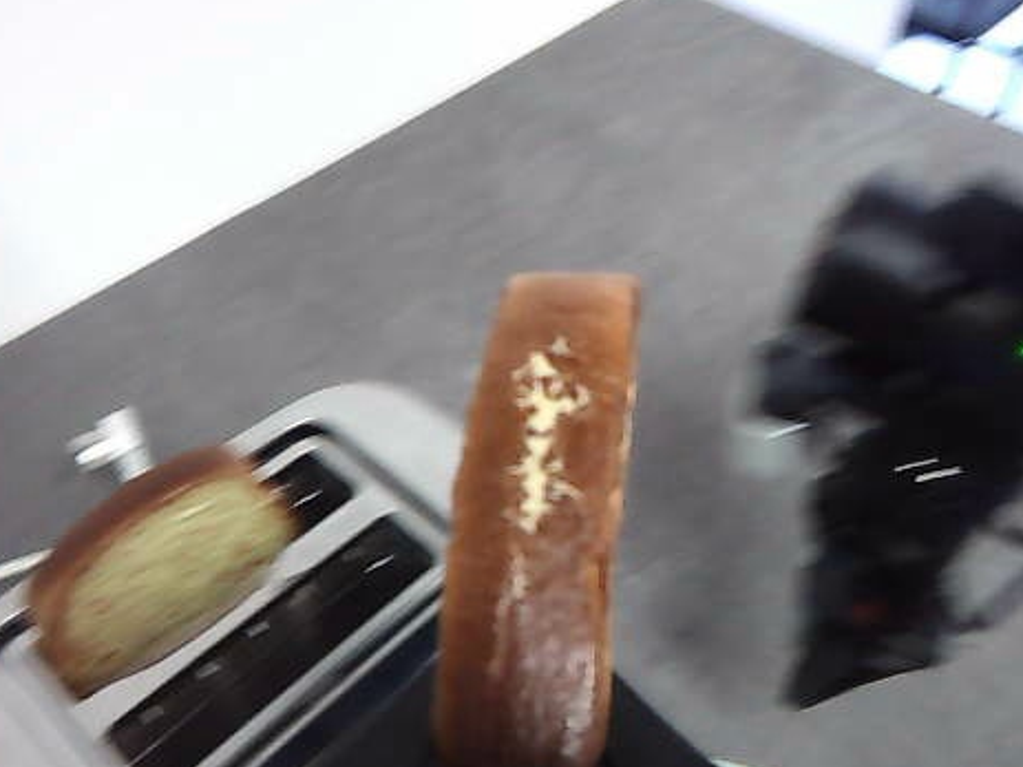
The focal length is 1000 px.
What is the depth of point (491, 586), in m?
0.089
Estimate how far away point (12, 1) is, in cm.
63.2
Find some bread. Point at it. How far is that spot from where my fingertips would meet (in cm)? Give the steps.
Where the fingertips would meet: pixel (523, 706), depth ~ 12.3 cm
Bread: pixel (173, 551), depth ~ 39.8 cm
Ahead = object depth - fingertip depth = 39.8 - 12.3 = 27.5 cm
Right of the fingertips ~ -13.6 cm
Down from the fingertips ~ 0.4 cm
Total distance = sqrt(ahead**2 + right**2 + down**2) = sqrt(27.5**2 + (-13.6)**2 + 0.4**2) = 30.7 cm
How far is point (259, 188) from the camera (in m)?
0.859
